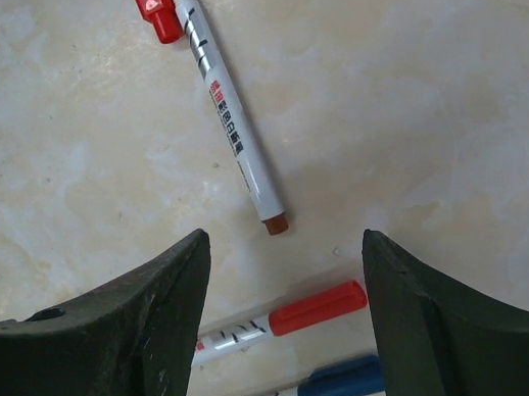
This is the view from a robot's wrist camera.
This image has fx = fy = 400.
<question>how far away is the printed white pen near [208, 57] from the camera in this shot
(in inches) Just the number.</question>
<answer>6.2</answer>
<question>you're the gripper. is the bright red cap near [344, 299] less than 3.7 inches from your fingertips? (Y/N)</question>
<answer>Y</answer>
<question>teleop check: sideways distance from claw to the printed white pen near [208, 57], in inches? Just the number. Use signs: + is right.</question>
<answer>-1.2</answer>
